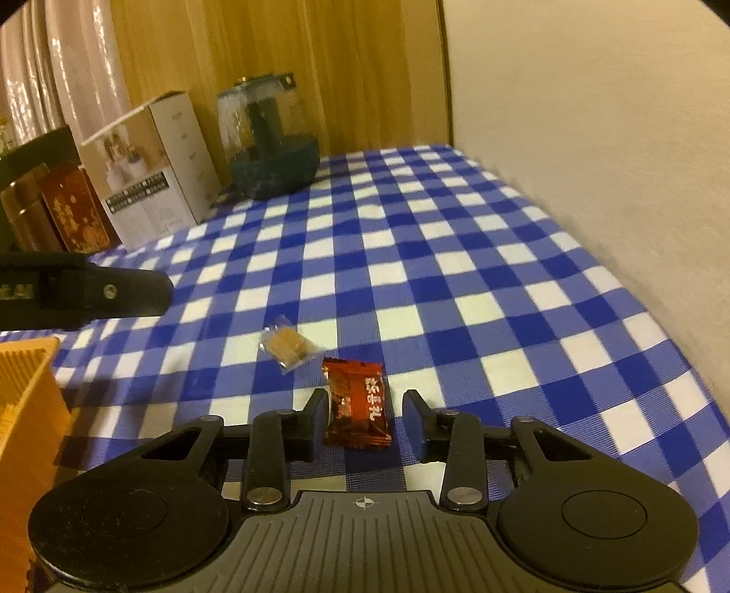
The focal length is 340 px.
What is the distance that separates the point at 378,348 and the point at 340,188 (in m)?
0.269

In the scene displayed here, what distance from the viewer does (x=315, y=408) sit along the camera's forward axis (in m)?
0.109

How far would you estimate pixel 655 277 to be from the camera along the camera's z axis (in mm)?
175

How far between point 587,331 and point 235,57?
1.776 feet

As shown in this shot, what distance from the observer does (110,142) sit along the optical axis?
297 millimetres

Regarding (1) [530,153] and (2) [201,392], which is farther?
(1) [530,153]

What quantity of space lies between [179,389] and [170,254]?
8.85 inches

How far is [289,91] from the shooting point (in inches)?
13.31

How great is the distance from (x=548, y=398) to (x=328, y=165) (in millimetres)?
452

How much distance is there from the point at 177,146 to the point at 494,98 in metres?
0.403

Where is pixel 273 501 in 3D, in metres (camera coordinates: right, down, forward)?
(-0.017, 0.035, 0.056)

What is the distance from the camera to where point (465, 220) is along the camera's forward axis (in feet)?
1.002

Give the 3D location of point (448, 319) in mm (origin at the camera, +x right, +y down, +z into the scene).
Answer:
(54, 3, 214)

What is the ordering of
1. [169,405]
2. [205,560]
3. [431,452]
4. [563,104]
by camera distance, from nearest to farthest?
[205,560]
[431,452]
[169,405]
[563,104]

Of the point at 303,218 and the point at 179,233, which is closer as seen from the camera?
the point at 303,218

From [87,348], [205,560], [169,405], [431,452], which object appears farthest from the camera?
[87,348]

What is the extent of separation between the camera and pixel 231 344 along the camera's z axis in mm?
227

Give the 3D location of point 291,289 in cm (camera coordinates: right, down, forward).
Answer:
(-5.7, -2.0, 26.3)

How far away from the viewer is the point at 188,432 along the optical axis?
0.079 meters

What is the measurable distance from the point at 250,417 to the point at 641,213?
29.3 centimetres

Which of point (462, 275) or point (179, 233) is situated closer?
point (462, 275)

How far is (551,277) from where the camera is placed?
0.228 meters

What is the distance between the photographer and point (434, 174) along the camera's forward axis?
1.317 ft
